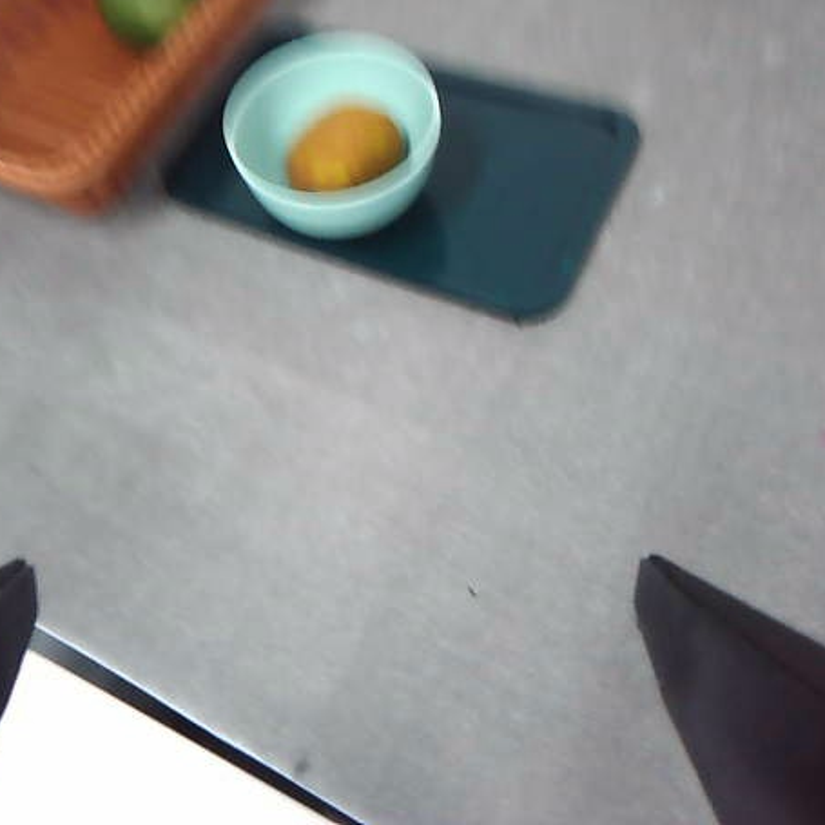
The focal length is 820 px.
lateral/vertical alignment correction for the mint-teal bowl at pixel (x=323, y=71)
I need it in mm.
7 mm to the left, 71 mm up.
